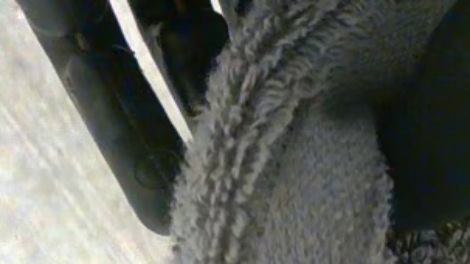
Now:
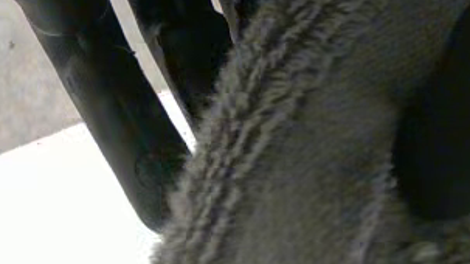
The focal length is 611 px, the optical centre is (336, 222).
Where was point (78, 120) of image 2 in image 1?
out of view
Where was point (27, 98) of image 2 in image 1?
out of view
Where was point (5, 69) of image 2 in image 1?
out of view
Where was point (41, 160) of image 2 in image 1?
out of view
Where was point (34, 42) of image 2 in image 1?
out of view
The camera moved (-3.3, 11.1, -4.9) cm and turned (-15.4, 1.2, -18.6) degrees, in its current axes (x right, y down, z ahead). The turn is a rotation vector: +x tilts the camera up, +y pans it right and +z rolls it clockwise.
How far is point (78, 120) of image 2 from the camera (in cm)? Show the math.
Same point in image 1: out of view, so can't triangulate
Estimated depth ≈ 67.0 cm
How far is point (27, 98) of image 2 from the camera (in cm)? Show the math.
Same point in image 1: out of view, so can't triangulate
Estimated depth ≈ 64.4 cm
